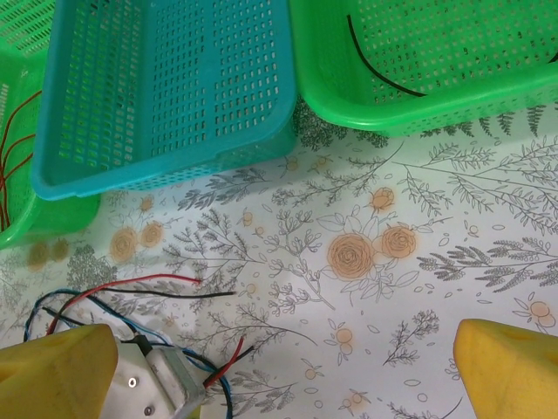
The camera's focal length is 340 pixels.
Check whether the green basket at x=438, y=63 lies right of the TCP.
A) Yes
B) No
A
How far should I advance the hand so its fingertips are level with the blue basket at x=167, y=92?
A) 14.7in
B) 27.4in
A
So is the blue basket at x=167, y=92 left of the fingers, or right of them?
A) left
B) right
A
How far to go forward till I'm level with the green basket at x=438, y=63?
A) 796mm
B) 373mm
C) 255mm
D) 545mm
C
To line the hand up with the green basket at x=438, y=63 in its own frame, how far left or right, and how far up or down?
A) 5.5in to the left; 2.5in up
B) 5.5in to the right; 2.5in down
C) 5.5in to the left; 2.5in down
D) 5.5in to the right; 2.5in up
D
